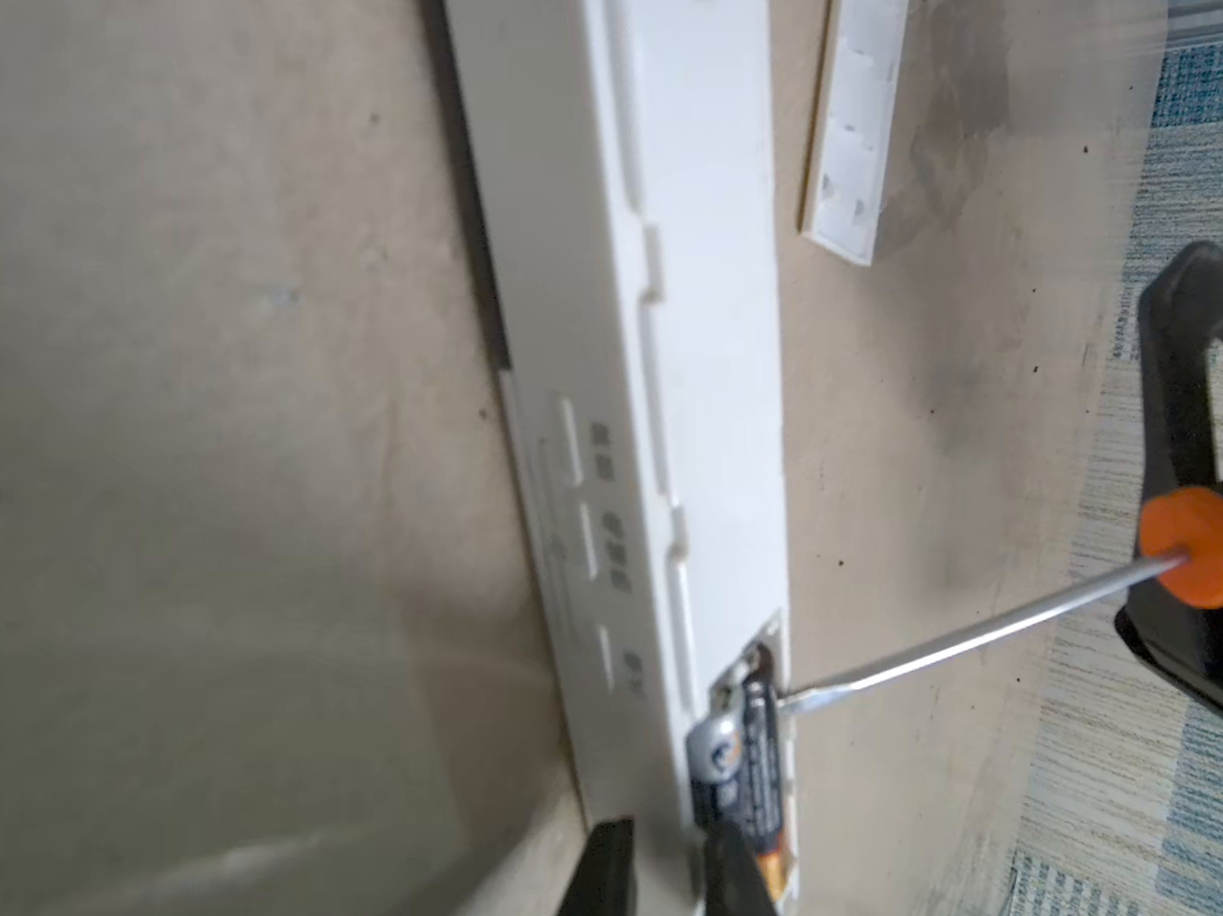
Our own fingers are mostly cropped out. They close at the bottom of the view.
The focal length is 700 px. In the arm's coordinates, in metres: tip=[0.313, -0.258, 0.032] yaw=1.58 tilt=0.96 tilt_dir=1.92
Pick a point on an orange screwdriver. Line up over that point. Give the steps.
Orange screwdriver: at (1201, 548)
Spot straight below the gripper: (662, 864)
Gap right in the image ≈ 0.093 m
Gap up in the image ≈ 0.028 m
Image right, in the arm's axes = (cos(yaw), sin(yaw)) = (cos(1.58), sin(1.58)) = (-0.009, 1.000)
Image up, in the arm's axes = (-sin(yaw), cos(yaw)) = (-1.000, -0.009)
Move = gap right * image right + gap up * image up = 0.093 * (-0.009, 1.000) + 0.028 * (-1.000, -0.009) = (-0.029, 0.093) m
Target = tip + move = (0.313, -0.258) + (-0.029, 0.093) = (0.284, -0.165) m
Distance to move = sqrt((-0.029)^2 + 0.093^2) = 0.097 m
Already lined up (within 0.02 m)? 0.097 >= 0.02, so no
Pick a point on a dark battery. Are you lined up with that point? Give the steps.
Dark battery: at (754, 776)
Spot straight below the gripper: (662, 864)
Gap right in the image ≈ 0.010 m
Gap up in the image ≈ 0.010 m
Image right, in the arm's axes = (cos(yaw), sin(yaw)) = (cos(1.58), sin(1.58)) = (-0.009, 1.000)
Image up, in the arm's axes = (-sin(yaw), cos(yaw)) = (-1.000, -0.009)
Move = gap right * image right + gap up * image up = 0.010 * (-0.009, 1.000) + 0.010 * (-1.000, -0.009) = (-0.010, 0.010) m
Target = tip + move = (0.313, -0.258) + (-0.010, 0.010) = (0.303, -0.248) m
Distance to move = sqrt((-0.010)^2 + 0.010^2) = 0.014 m
Lined up (within 0.02 m)? 0.014 < 0.02, so yes
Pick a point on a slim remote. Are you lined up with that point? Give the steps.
Slim remote: at (682, 288)
Spot straight below the gripper: (662, 864)
Gap right in the image ≈ -0.007 m (as if seen from straight overhead; perspective puts the point's pixel right of the landing spot)
Gap up in the image ≈ 0.070 m
Image right, in the arm's axes = (cos(yaw), sin(yaw)) = (cos(1.58), sin(1.58)) = (-0.009, 1.000)
Image up, in the arm's axes = (-sin(yaw), cos(yaw)) = (-1.000, -0.009)
Move = gap right * image right + gap up * image up = -0.007 * (-0.009, 1.000) + 0.070 * (-1.000, -0.009) = (-0.070, -0.008) m
Target = tip + move = (0.313, -0.258) + (-0.070, -0.008) = (0.243, -0.266) m
Distance to move = sqrt((-0.070)^2 + (-0.008)^2) = 0.070 m
Lined up (within 0.02 m)? 0.070 >= 0.02, so no
